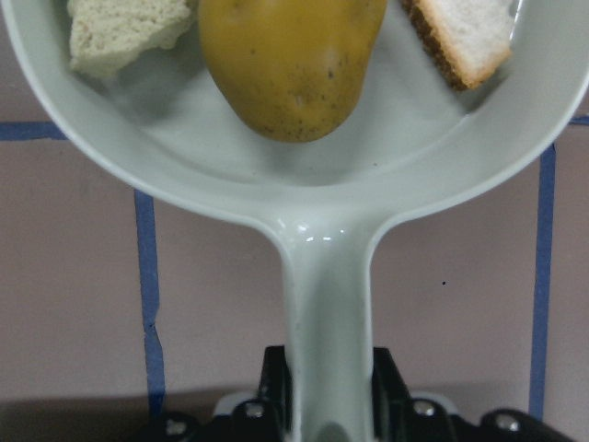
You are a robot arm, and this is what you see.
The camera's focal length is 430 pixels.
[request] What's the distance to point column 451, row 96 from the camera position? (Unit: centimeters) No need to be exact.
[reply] ~19 centimeters
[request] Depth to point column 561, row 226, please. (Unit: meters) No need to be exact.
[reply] ~0.26 meters
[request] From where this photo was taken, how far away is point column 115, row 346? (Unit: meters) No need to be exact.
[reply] ~0.25 meters
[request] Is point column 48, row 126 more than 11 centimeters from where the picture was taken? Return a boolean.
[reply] true
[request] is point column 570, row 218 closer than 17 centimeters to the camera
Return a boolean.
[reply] false
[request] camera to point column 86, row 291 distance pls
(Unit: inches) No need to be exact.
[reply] ~10 inches
